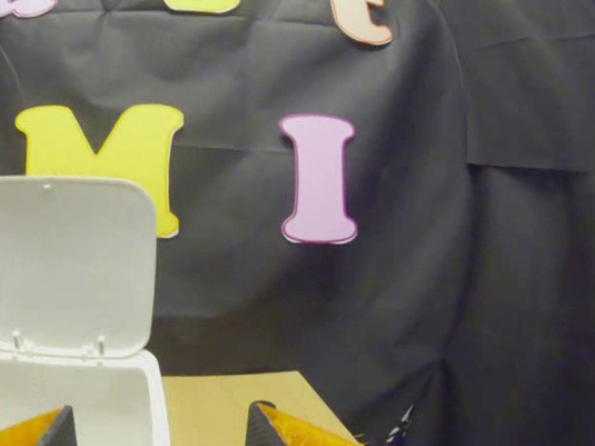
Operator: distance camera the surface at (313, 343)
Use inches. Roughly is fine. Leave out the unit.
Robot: 32
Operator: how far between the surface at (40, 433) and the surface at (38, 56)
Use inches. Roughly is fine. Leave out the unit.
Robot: 33
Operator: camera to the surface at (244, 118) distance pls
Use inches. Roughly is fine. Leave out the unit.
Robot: 28
